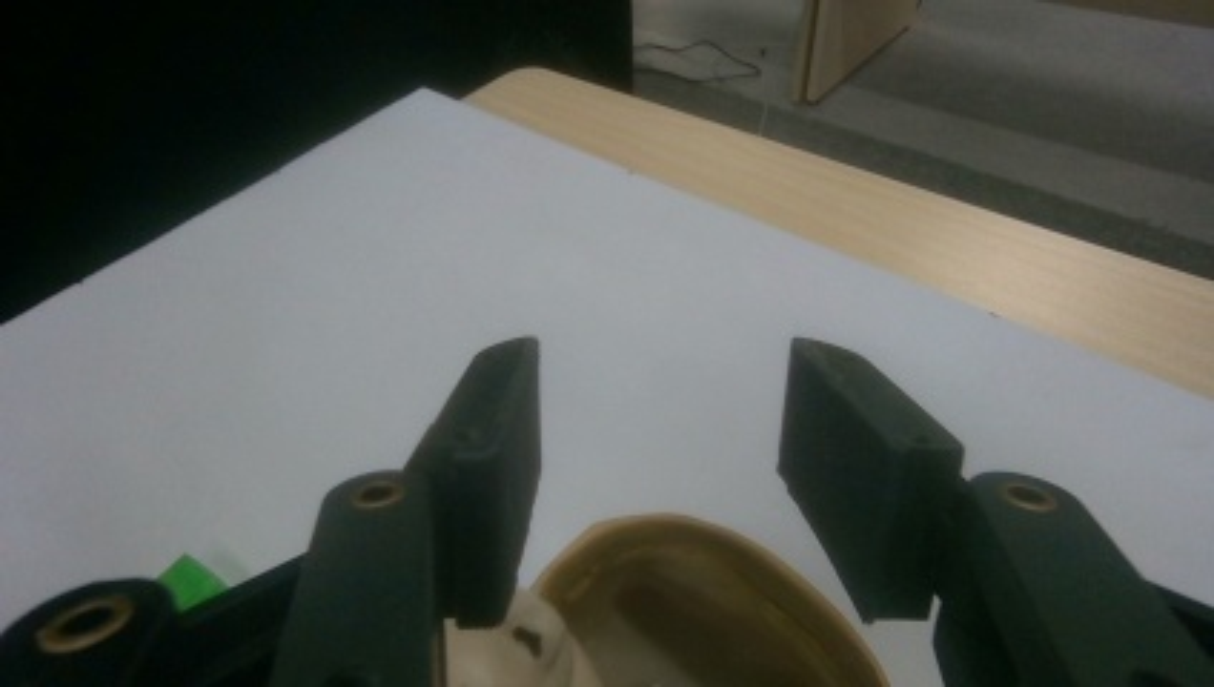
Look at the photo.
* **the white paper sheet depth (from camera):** 28.1 cm
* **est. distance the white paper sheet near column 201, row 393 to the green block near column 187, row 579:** 10.1 cm
